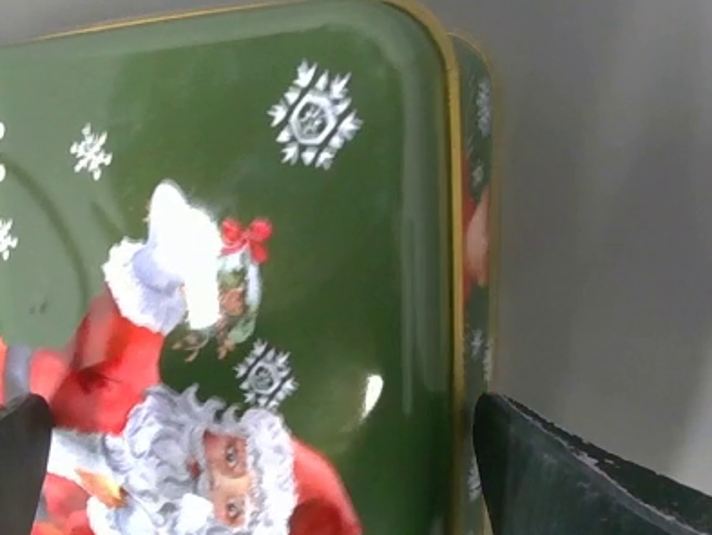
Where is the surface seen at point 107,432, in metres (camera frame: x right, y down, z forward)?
(-0.051, 0.034, 0.140)

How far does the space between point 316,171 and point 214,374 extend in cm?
4.3

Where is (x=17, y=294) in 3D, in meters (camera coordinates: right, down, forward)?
(-0.072, 0.006, 0.144)

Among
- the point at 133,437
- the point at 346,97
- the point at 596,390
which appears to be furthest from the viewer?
the point at 596,390

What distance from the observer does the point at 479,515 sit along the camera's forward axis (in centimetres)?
15.2

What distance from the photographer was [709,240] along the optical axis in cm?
14.7

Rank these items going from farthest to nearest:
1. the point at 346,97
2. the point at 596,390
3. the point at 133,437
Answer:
the point at 596,390
the point at 133,437
the point at 346,97

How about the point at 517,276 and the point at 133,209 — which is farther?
the point at 517,276

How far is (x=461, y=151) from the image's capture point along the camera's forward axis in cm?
12.3

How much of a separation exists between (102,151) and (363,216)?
53 millimetres

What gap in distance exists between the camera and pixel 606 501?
94 millimetres

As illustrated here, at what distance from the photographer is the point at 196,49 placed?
125 millimetres

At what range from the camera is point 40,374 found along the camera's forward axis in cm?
14.5

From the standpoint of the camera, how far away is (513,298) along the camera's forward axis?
16.4 centimetres

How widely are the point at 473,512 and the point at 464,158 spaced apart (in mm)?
71

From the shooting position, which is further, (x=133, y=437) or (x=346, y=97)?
(x=133, y=437)

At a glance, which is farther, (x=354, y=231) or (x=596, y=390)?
(x=596, y=390)

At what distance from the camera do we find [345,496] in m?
0.128

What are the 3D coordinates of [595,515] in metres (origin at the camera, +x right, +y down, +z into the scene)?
(0.032, 0.033, 0.097)

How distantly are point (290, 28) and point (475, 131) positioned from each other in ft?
0.123

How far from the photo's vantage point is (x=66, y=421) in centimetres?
14.3

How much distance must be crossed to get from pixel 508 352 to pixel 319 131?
0.075 m

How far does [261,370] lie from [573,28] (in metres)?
0.092
